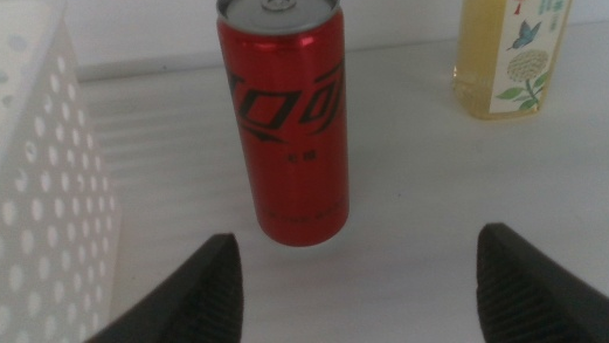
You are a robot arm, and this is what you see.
Q: Measured only along the gripper's pointing direction, how far away from the fingertips is the yellow bottle? Reply in plain English.
A: The yellow bottle lies ahead of the gripper tips, along the gripper axis, by 0.231 metres.
Q: To aim at the yellow bottle, where should the TCP go, across and up or down? Reply in plain English.
A: Relative to where the gripper currently aims, the yellow bottle lies 0.105 metres to the right and 0.018 metres up.
Q: how far the can from gripper fingers
Reply in plain English.
A: Measured at the fingertips, my distance to the can is 0.123 metres.
